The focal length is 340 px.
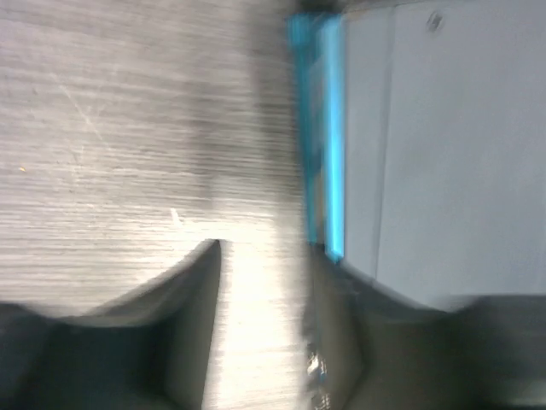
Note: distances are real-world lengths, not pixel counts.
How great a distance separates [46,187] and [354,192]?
14.4cm

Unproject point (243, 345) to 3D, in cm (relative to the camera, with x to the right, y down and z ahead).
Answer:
(-2.0, 9.2, 22.1)

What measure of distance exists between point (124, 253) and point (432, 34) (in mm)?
172

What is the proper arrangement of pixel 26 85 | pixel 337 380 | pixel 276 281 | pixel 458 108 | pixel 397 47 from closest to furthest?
1. pixel 337 380
2. pixel 26 85
3. pixel 397 47
4. pixel 458 108
5. pixel 276 281

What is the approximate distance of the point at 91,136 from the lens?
5.26 inches

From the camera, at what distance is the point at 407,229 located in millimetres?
199

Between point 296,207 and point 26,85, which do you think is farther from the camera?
point 296,207

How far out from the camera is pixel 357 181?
175mm

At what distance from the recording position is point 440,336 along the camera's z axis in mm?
44

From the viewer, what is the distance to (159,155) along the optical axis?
0.14 m

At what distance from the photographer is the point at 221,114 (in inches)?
5.56

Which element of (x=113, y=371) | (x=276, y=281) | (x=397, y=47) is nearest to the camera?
(x=113, y=371)

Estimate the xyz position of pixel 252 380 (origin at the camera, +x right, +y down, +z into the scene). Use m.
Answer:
(-0.016, 0.127, 0.244)

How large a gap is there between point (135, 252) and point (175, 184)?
0.04 m

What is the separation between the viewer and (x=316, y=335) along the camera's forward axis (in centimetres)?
23.3

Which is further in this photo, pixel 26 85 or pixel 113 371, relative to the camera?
pixel 26 85

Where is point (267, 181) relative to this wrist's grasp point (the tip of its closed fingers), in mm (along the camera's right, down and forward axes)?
(0, -30, 13)

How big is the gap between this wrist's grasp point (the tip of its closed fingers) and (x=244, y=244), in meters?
0.03

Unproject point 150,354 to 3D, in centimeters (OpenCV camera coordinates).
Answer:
(-2.3, 2.8, 6.3)

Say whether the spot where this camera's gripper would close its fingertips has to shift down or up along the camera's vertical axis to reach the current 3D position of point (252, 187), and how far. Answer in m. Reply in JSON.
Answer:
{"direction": "up", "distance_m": 0.028}

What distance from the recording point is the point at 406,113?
0.523 ft

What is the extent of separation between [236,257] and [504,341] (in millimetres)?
155

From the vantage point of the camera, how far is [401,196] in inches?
7.31

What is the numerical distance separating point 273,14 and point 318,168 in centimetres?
6.9

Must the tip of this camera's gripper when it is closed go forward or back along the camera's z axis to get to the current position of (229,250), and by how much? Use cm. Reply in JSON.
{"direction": "forward", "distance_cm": 2.9}

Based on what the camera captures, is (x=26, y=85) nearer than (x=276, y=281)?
Yes

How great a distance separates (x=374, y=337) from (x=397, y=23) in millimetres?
127
